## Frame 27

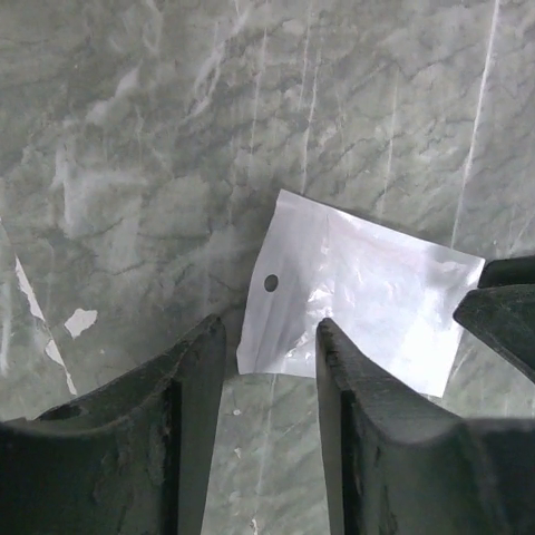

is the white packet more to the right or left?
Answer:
Right.
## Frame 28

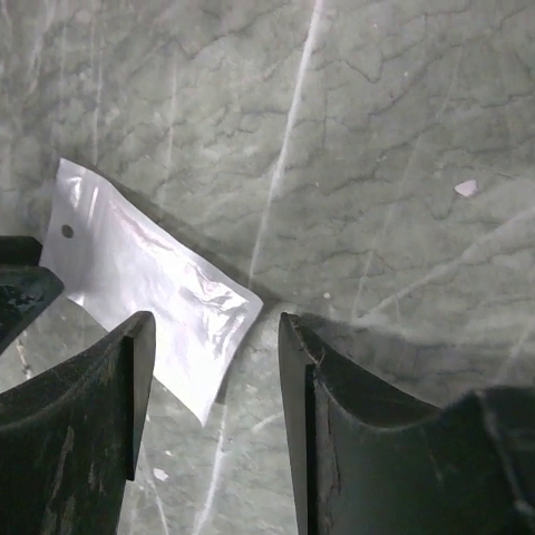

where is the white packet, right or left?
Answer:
Left.
